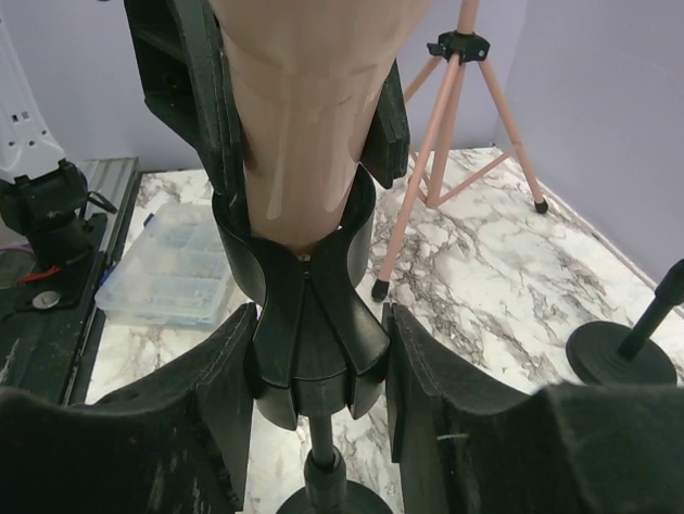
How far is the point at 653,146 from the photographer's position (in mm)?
571

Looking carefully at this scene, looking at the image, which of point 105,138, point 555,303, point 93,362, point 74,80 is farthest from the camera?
point 105,138

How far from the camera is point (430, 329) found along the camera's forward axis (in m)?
0.503

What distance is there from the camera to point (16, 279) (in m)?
0.549

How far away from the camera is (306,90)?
86mm

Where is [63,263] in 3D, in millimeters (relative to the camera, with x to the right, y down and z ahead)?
(-367, 9, 559)

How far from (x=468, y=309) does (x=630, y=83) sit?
0.405m

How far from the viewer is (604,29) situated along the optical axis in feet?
2.053

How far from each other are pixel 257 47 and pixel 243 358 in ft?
0.269

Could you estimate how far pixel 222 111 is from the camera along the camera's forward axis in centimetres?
9.9

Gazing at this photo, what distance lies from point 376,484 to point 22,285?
1.619 ft

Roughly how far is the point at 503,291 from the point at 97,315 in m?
0.511

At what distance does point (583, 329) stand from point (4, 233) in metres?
0.797

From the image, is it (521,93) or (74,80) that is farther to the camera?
(521,93)

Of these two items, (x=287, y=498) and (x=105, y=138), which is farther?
(x=105, y=138)

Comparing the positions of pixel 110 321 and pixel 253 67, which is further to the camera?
pixel 110 321

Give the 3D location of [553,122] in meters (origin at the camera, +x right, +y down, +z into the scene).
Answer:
(0.379, -0.242, 0.755)

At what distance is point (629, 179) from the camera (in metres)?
0.613

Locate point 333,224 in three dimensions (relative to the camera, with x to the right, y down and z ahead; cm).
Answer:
(-0.3, -1.1, 14.5)

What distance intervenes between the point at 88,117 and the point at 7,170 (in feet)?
1.149

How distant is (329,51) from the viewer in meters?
0.077

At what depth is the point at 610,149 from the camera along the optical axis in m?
0.640

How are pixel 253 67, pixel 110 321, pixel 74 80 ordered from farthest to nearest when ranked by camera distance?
pixel 74 80, pixel 110 321, pixel 253 67
